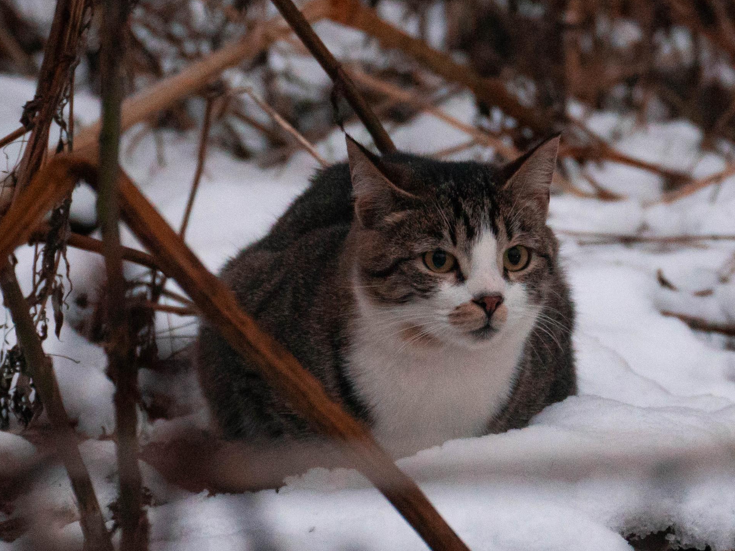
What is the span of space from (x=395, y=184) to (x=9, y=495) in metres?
1.19

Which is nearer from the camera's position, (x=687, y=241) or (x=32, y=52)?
(x=687, y=241)

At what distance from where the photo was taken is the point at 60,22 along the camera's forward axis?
5.63 ft

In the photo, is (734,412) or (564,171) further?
(564,171)

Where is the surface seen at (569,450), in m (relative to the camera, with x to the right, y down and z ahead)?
(0.34, 0.29, 2.03)

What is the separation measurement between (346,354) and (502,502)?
63 cm

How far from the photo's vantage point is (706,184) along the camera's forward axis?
362 cm

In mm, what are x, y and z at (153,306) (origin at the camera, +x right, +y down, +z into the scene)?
(-407, 58, 2409)

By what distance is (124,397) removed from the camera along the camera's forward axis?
4.41 ft

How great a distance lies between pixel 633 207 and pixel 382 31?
79.9 inches

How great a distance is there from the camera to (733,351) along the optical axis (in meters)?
2.95

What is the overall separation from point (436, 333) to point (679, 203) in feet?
5.78

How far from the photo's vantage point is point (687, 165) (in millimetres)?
4225

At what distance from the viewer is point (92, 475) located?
6.87 ft

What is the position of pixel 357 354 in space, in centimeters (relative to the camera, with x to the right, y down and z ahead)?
(-2, 15, 241)

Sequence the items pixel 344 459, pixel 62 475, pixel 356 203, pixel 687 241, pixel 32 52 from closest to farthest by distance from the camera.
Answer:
pixel 344 459
pixel 62 475
pixel 356 203
pixel 687 241
pixel 32 52

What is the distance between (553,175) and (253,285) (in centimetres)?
71

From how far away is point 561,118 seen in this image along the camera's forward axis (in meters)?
3.80

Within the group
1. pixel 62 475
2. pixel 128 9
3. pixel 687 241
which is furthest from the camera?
pixel 687 241

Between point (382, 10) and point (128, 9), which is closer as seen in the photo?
point (128, 9)

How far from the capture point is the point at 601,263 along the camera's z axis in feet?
10.9

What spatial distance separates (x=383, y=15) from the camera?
5.22m

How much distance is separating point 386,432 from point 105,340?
74cm
